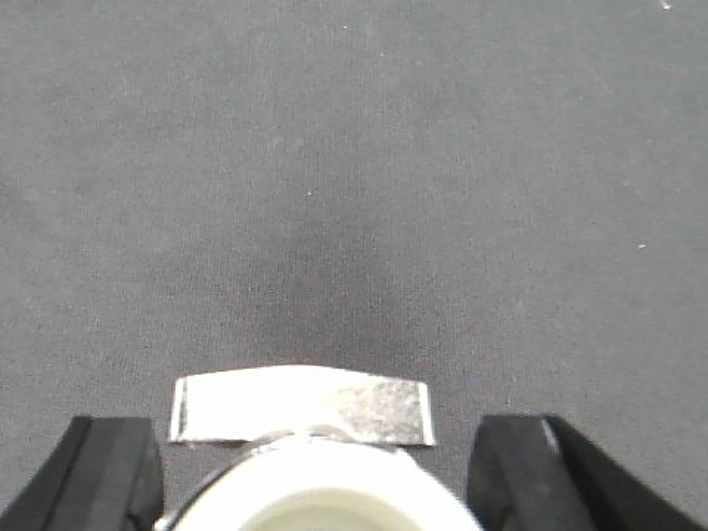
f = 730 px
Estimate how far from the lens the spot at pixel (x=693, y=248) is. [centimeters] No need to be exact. 46 cm
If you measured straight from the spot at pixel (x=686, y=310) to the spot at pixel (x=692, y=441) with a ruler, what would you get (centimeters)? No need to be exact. 8 cm
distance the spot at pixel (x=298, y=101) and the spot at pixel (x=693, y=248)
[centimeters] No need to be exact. 28 cm
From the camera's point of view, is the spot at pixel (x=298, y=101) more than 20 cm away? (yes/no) yes
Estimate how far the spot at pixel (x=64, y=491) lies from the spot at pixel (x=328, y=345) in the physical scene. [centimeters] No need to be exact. 34 cm
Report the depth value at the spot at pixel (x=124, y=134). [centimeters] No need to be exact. 50 cm
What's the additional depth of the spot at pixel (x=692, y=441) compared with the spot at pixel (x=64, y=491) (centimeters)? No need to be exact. 31 cm
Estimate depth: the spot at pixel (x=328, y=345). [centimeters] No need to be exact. 43 cm
